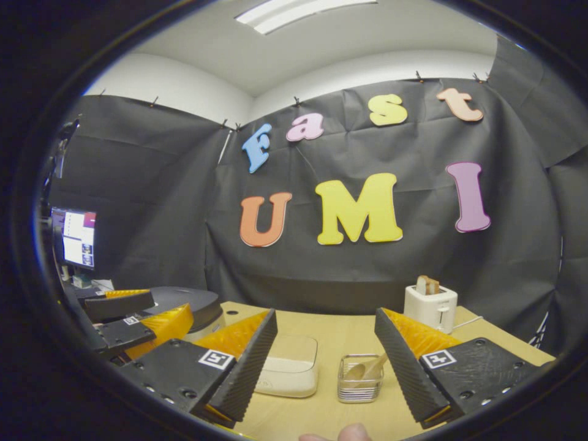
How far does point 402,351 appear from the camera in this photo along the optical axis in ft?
0.243

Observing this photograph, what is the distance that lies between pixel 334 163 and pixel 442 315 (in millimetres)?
817

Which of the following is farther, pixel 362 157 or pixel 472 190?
pixel 362 157

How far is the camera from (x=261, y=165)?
46.92 inches

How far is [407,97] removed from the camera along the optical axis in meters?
0.754

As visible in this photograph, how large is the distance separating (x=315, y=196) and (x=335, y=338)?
673 millimetres

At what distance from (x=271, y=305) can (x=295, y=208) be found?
1.846 feet

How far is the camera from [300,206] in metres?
0.953

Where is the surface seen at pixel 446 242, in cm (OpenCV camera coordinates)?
(54.6, 7.9, 57.0)

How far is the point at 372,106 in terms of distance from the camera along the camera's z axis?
33.92 inches

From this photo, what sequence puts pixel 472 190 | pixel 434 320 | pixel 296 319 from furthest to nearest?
pixel 296 319 → pixel 472 190 → pixel 434 320

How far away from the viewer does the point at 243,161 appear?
1.318 meters

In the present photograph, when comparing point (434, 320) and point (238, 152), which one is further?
point (238, 152)

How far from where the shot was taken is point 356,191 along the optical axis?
0.809 metres

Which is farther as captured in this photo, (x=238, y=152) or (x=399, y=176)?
(x=238, y=152)

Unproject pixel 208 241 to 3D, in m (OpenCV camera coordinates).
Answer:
(-0.576, 0.140, 1.258)

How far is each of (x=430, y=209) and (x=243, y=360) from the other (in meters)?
0.770

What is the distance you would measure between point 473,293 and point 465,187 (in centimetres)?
47.2

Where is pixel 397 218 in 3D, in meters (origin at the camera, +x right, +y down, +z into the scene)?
(0.389, -0.017, 0.689)

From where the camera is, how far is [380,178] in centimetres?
75.8

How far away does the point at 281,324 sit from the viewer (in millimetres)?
691

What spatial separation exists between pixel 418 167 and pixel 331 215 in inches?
17.17

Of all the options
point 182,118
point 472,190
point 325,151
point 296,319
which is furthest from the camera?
point 182,118
